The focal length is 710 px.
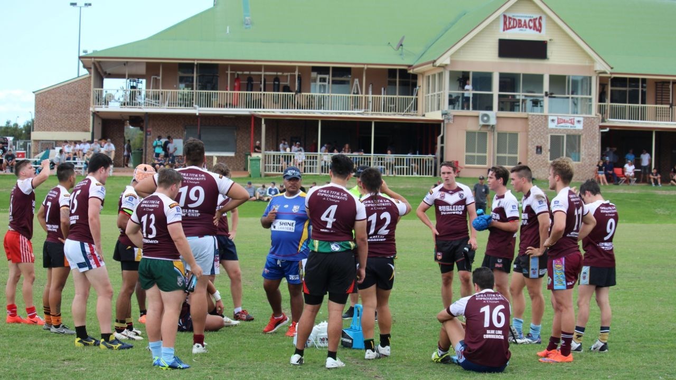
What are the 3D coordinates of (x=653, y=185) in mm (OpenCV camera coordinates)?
(17726, -252, 39656)

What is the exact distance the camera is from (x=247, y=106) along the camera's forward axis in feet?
134

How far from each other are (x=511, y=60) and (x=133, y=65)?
872 inches

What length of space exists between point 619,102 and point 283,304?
38.2 m

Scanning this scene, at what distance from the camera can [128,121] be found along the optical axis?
1724 inches

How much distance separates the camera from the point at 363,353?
8414 millimetres

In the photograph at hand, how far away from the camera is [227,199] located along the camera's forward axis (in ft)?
32.6

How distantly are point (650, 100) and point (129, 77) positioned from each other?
3246cm

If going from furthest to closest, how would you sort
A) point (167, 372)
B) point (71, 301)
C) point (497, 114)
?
point (497, 114), point (71, 301), point (167, 372)

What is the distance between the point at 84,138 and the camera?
43.3 m

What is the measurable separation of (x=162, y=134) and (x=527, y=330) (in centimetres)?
3473

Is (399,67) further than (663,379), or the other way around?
(399,67)

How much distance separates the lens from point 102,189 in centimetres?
831

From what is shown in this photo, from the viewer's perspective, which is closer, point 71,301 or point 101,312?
point 101,312

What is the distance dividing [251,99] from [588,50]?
19097 millimetres

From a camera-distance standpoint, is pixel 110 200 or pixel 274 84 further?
pixel 274 84

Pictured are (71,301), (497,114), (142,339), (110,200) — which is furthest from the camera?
(497,114)

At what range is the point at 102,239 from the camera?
18484 millimetres

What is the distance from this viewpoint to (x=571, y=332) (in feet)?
26.3

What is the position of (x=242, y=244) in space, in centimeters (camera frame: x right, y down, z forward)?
(-246, 141, 1825)

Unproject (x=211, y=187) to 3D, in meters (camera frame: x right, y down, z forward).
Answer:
(-1.49, -0.03, 8.30)

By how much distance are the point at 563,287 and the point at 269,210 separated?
3.81m

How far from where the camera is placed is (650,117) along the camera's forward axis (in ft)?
140
